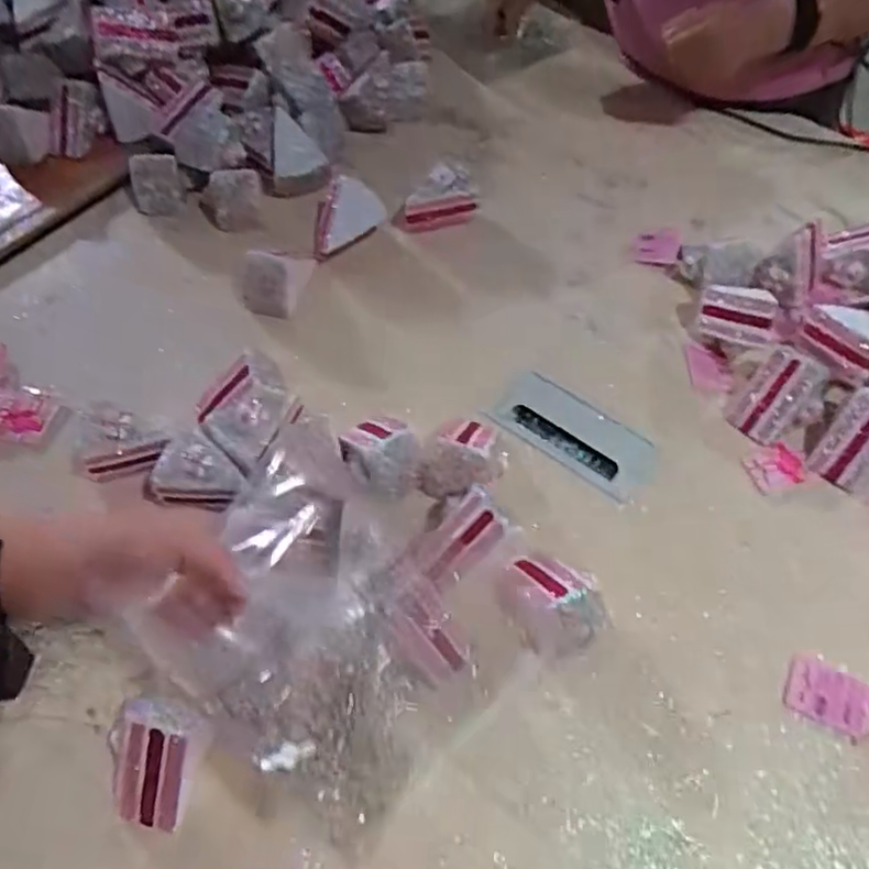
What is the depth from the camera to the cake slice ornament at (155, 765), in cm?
54.7
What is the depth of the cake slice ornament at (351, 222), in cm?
87.7
